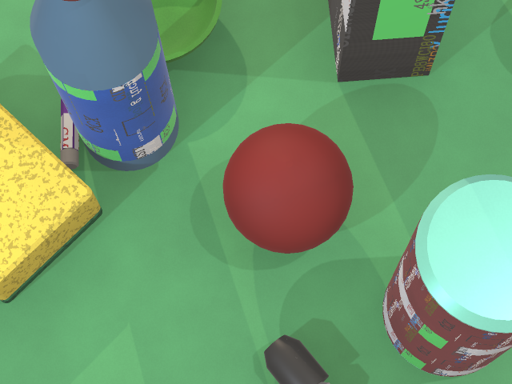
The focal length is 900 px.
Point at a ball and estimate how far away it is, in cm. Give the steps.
Position in the image: (288, 188)
Edge pixels: (267, 249), (308, 126)
Apparent size = √((308 - 267)² + (249 - 126)²) = 130 px
Real size ≈ 6.4 cm
Depth = focal length × real size / apparent size = 900 × 6.4 / 130 = 44.3 cm
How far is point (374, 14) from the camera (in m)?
0.45
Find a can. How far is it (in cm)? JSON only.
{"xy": [456, 281], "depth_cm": 35.2}
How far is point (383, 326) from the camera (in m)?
0.47
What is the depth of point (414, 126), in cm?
50.8
